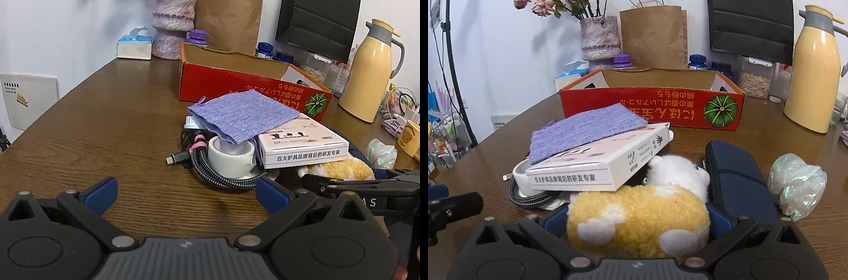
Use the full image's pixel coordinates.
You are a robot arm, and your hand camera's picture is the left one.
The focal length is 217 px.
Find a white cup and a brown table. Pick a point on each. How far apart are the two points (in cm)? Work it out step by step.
White cup: pixel (230, 157), depth ≈ 20.8 cm
Brown table: pixel (119, 134), depth ≈ 27.4 cm
Gap in the image plane ≈ 13.3 cm
Depth gap = 27.4 - 20.8 = 6.6 cm
Straight-line distance = sqrt(gap in the image plane^2 + depth gap^2) = sqrt(13.3^2 + 6.6^2) = 14.8 cm
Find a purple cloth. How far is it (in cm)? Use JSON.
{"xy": [244, 114], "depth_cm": 27.3}
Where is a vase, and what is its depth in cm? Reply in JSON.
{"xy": [174, 19], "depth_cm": 56.8}
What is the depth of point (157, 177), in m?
0.220
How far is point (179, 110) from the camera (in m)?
0.357
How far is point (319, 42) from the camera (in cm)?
56.4
